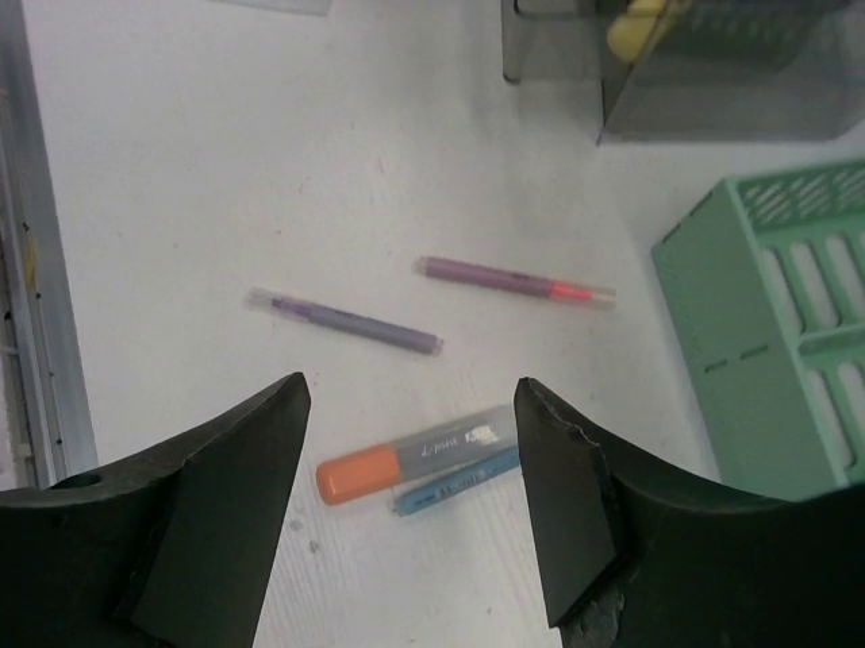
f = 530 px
If a vertical line swept across the image from right to left, which would it hit last: the purple pen @ [311, 311] or the blue pen @ [461, 479]? the purple pen
Sliding the purple pen @ [311, 311] toward the blue pen @ [461, 479]? Push it left or right, as the camera sees it? right
